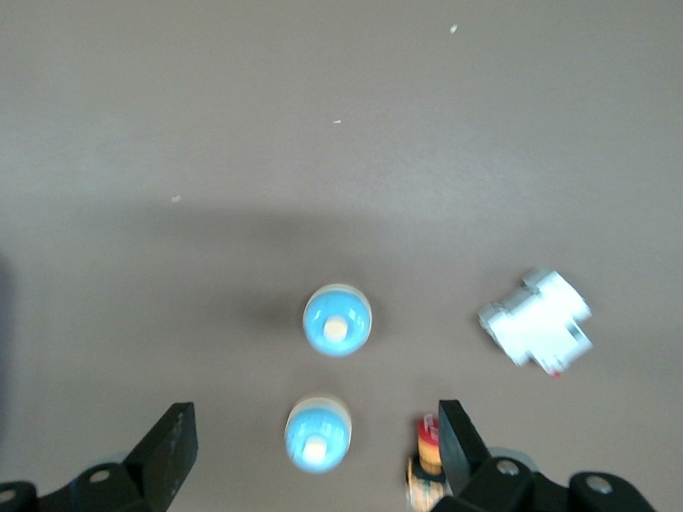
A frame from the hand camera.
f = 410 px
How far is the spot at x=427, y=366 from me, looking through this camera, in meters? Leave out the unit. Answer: 0.397
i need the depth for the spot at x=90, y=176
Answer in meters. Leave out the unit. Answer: 0.395
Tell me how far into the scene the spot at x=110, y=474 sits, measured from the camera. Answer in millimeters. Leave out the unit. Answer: 104
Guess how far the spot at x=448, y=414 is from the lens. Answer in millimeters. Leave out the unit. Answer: 134
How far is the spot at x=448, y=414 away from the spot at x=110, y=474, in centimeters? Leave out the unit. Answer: 9.8
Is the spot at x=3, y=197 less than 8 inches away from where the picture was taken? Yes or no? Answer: No
